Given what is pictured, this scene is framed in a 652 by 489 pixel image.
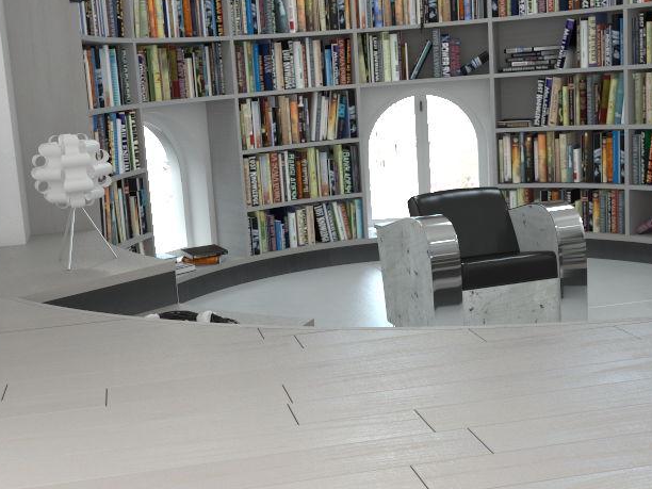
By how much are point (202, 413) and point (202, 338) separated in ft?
1.96

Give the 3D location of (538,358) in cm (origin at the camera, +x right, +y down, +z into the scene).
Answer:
(50, 27, 225)

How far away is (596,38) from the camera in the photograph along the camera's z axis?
6328 millimetres

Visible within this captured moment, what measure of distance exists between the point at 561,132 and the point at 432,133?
26.0m

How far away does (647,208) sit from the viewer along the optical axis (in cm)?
647

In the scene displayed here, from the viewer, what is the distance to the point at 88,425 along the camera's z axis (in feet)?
6.48

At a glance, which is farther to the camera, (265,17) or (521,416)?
(265,17)

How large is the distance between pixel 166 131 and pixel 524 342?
4.51 metres

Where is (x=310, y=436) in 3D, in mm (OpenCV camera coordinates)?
(-31, 376, 1853)

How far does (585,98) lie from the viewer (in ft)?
21.1

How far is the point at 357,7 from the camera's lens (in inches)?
260

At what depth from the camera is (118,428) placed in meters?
1.95

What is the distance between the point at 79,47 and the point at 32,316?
1997mm

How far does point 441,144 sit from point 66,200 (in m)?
29.7

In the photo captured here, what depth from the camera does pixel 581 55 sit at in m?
6.40

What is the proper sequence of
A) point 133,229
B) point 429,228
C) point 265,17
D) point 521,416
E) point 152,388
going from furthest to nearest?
point 265,17 > point 133,229 > point 429,228 > point 152,388 > point 521,416

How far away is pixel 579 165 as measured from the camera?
6.52 metres

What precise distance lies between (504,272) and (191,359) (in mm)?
2503

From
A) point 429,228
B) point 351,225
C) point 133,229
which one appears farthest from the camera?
point 351,225

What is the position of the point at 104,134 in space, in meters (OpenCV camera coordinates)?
(-1.22, -0.60, 5.14)

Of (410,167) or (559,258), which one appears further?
(410,167)

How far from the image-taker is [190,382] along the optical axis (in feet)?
7.27

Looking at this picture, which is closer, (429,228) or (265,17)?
(429,228)
